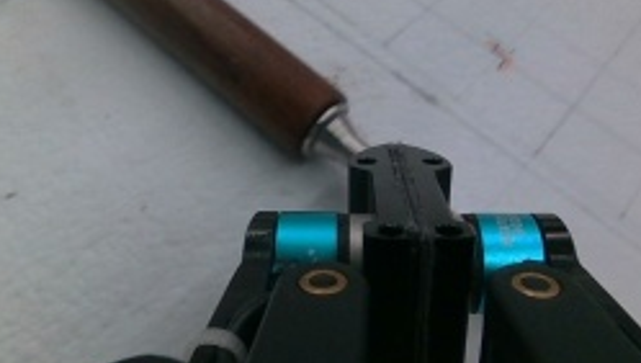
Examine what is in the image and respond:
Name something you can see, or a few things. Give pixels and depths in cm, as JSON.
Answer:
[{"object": "brown wooden handle", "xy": [168, 1], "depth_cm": 12.9}]

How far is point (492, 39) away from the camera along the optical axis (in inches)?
5.95

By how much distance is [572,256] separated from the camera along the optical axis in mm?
78

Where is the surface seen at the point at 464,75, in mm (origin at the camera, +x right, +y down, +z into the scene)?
(37, -27, 143)

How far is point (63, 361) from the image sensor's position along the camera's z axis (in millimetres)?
101

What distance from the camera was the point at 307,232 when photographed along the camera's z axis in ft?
0.263

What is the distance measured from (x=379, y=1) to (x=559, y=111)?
0.057 metres

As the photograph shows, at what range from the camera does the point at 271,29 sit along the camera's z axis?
145 millimetres

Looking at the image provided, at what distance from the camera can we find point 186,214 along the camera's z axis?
11.7 centimetres

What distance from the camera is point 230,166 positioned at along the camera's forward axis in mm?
124

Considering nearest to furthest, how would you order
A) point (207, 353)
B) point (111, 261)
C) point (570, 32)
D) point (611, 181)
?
point (207, 353)
point (111, 261)
point (611, 181)
point (570, 32)

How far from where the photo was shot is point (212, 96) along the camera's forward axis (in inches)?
5.23

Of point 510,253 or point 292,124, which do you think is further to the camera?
point 292,124

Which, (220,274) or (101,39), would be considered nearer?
(220,274)

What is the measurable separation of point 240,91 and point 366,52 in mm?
38

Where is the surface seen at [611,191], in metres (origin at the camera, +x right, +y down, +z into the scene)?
(0.069, 0.002, 0.130)

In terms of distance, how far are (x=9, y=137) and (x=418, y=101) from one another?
0.306 ft

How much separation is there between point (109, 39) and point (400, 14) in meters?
0.076
